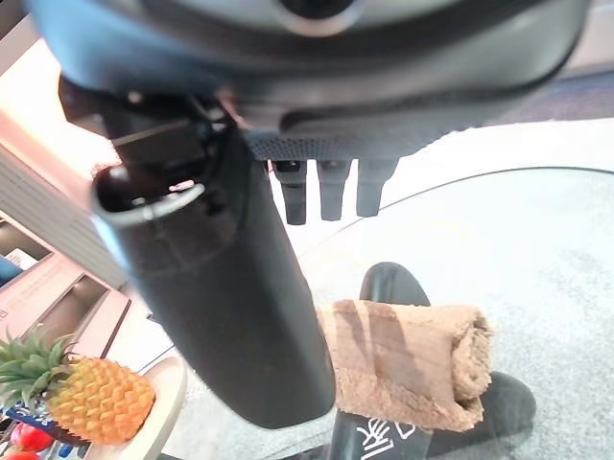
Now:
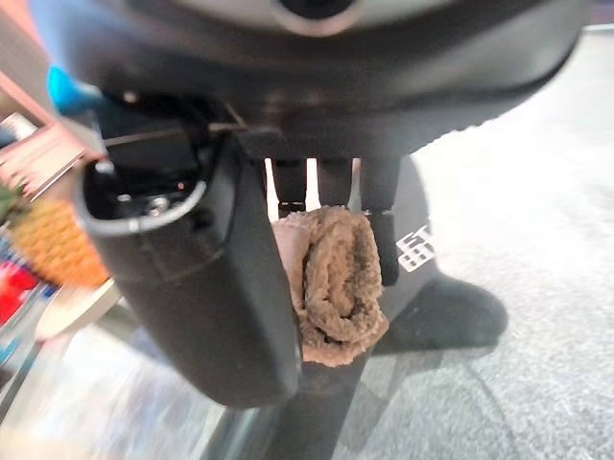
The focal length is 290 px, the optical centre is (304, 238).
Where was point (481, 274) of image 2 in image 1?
[495, 351]
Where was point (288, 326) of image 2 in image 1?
on the gripper
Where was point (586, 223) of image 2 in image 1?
[573, 287]
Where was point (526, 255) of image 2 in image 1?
[530, 325]
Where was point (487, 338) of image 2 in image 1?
[521, 422]
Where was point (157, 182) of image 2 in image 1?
on the gripper
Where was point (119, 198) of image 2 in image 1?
on the gripper
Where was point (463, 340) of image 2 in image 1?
[499, 430]
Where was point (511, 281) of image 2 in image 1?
[525, 354]
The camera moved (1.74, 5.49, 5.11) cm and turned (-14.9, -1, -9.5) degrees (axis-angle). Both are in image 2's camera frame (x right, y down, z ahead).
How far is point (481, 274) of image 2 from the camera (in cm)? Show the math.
In image 1: (495, 351)
Lens distortion: small
Without the rotation = (495, 351) rotated by (14.9, 1, 9.5) degrees = (474, 299)
Parallax in y = 299 − 274 = 25 px
Pixels from centre = 299 − 238 = 61 px
Depth = (focal length × move down − pixels from centre × move ahead) / parallax = (290 × 5.49 − 61 × 5.11) / 25 = (1592.1 − 311.71) / 25 = 1280.39 / 25 = 51.2 cm
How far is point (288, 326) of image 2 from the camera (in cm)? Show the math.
In image 1: it moves with the camera, so can't triangulate
Depth by eye ≈ 8.7 cm
